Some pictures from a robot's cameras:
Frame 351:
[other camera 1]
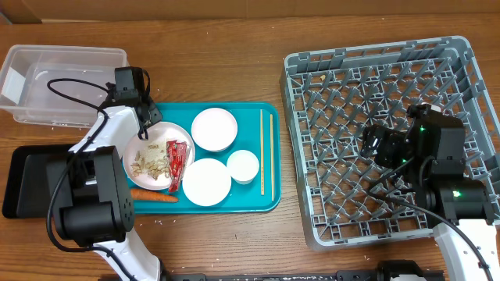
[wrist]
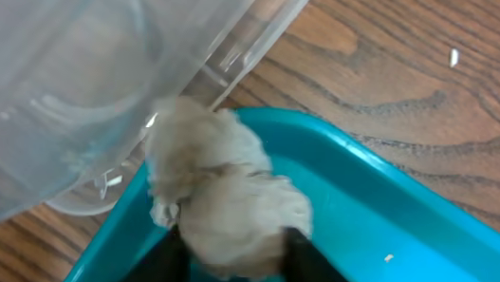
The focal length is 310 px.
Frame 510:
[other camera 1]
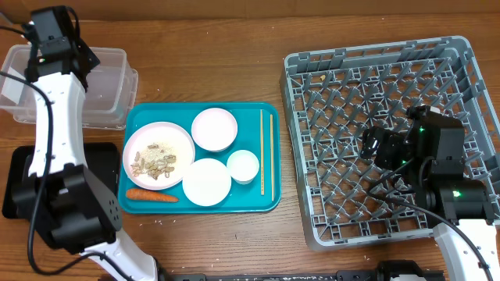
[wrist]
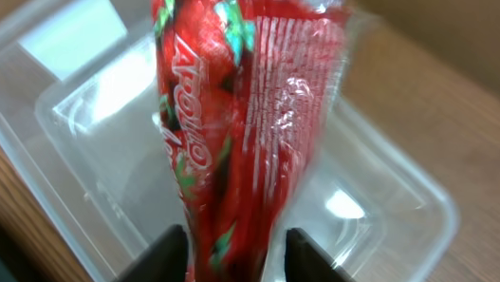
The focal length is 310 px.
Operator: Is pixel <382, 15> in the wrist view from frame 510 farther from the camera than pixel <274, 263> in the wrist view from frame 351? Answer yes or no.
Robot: yes
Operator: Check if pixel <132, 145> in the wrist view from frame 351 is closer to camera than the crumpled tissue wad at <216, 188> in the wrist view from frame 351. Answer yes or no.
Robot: no
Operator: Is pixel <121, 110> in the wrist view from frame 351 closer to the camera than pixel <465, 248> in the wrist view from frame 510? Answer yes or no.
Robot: yes
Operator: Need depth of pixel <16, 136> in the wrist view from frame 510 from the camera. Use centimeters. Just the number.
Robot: 30.3
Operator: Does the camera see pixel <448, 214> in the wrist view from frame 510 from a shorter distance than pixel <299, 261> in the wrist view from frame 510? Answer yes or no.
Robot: no
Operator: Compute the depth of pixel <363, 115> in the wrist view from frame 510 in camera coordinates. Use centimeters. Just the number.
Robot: 32.4
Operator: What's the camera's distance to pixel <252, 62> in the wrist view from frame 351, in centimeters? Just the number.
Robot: 11.7
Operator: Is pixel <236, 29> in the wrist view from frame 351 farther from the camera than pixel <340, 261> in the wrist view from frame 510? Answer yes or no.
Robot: no
